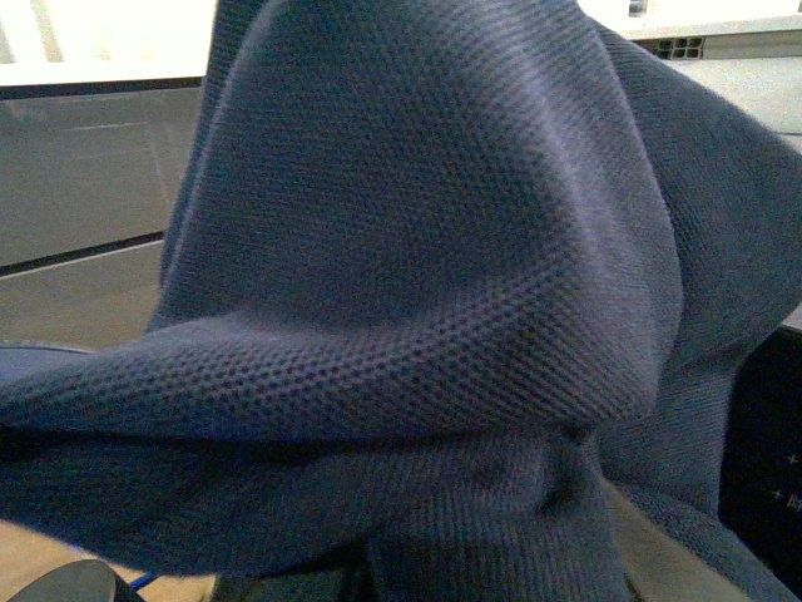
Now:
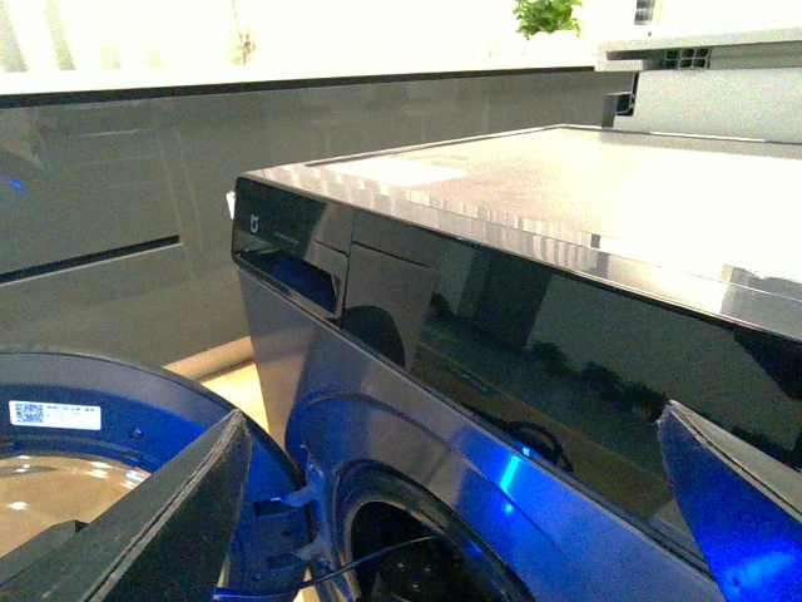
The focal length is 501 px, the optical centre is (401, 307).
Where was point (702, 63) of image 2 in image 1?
[695, 53]
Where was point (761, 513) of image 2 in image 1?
on the gripper
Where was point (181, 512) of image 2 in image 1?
on the gripper
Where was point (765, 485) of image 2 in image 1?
on the gripper
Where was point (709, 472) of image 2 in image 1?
on the gripper
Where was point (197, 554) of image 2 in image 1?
on the gripper
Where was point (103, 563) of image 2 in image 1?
on the gripper
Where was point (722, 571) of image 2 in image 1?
on the gripper
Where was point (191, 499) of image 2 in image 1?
on the gripper
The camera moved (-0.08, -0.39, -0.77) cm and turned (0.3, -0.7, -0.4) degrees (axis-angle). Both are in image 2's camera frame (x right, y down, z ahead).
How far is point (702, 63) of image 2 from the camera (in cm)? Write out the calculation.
Match in image 1: (695, 53)
Lens distortion: small
With the camera's turn undone = (695, 53) rotated by (-0.3, 0.7, 0.4) degrees = (704, 57)
Shift in y = 57 − 63 = -6 px, too small to triangulate
Estimated depth ≈ 75.8 cm
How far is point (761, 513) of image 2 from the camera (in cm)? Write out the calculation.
Match in image 1: it moves with the camera, so can't triangulate
Estimated depth ≈ 7.5 cm
